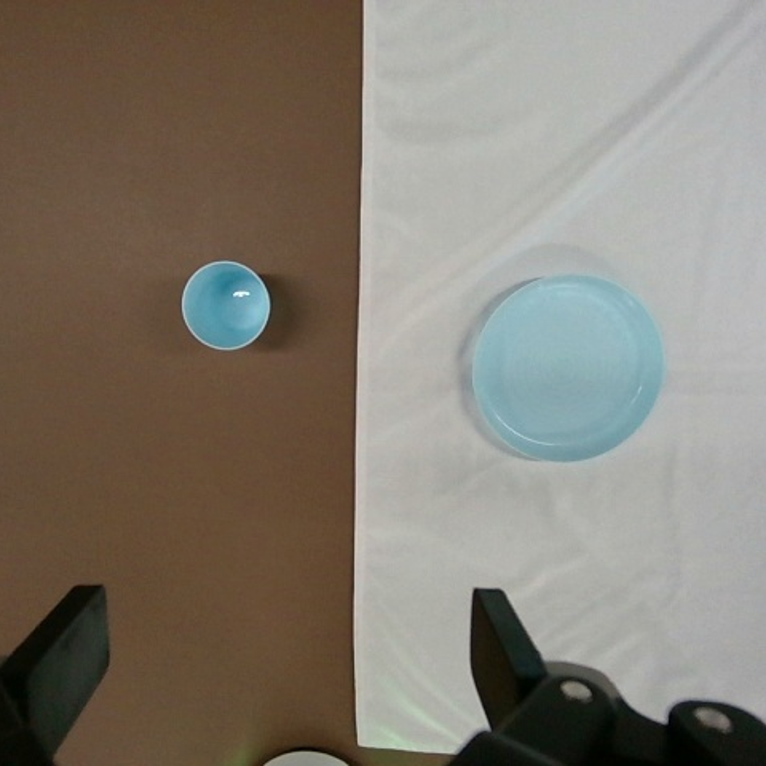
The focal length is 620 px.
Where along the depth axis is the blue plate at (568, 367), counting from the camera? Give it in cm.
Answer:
61.0
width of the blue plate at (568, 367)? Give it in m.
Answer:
0.190
